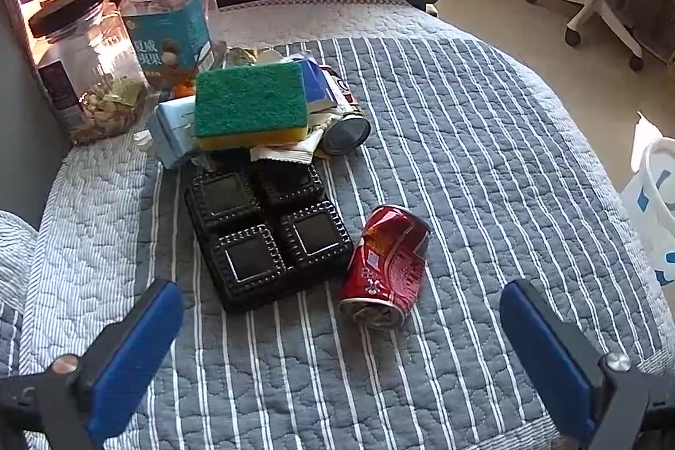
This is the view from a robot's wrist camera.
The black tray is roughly 4 inches across.
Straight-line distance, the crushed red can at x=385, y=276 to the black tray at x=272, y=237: 3 inches.
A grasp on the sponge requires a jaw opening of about 3 inches.
